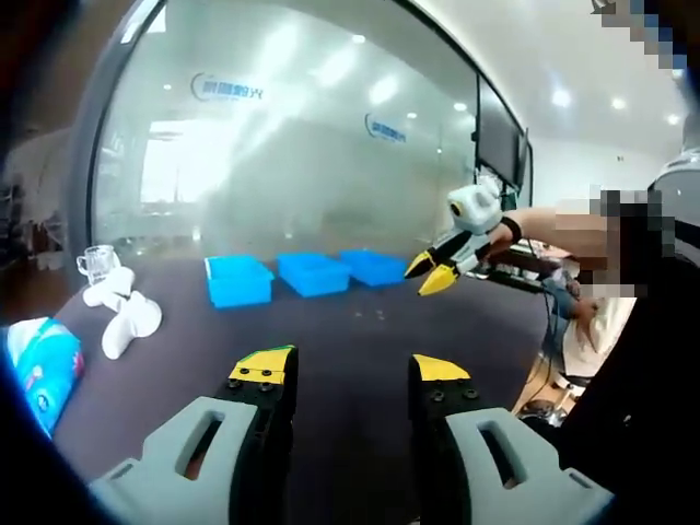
[request] I want the one farther from the camera, the bins at pixel (238, 280) or point (284, 161).
[reply] Point (284, 161)
[request] nearer the camera? point (268, 319) or point (317, 71)
[reply] Point (268, 319)
[request] what depth is point (329, 170) at
(in centimetres)
[reply] 76.8 cm
